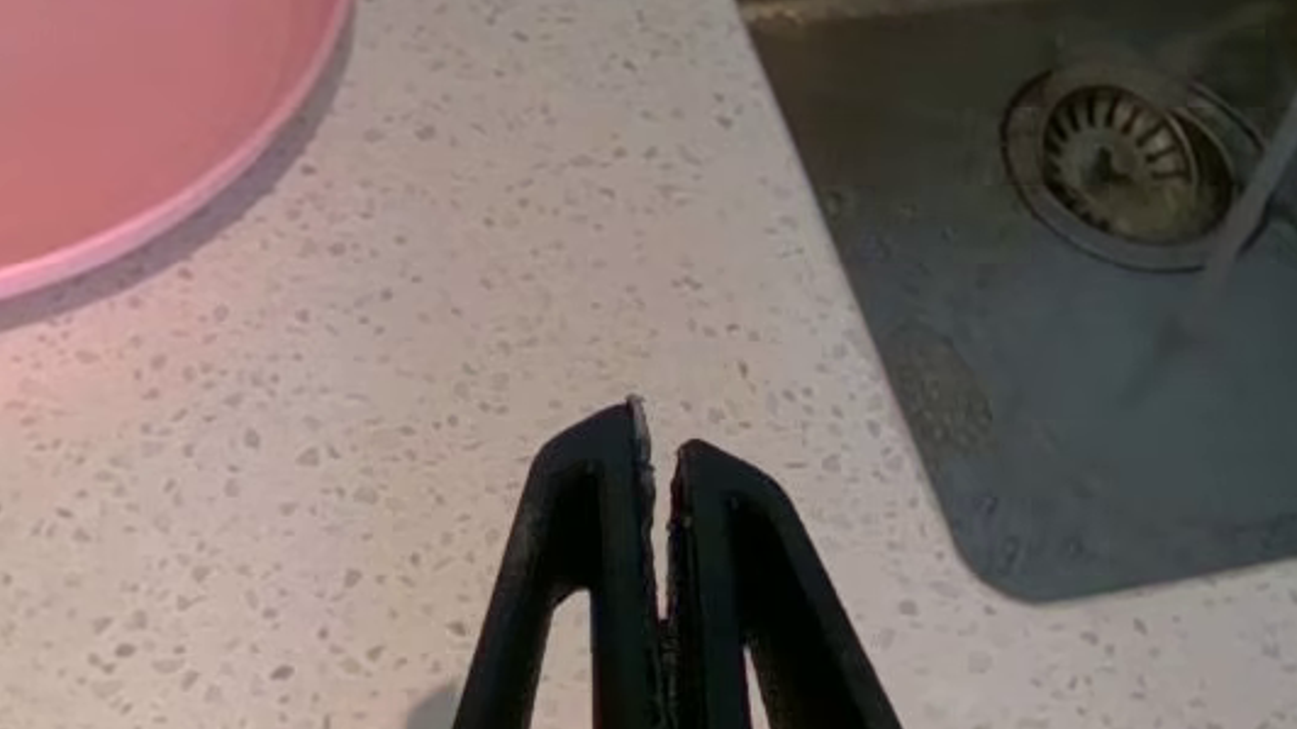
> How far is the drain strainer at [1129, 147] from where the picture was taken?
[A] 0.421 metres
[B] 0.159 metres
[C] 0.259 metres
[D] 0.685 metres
[D]
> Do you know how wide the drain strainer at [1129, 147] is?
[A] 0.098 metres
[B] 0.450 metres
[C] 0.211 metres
[A]
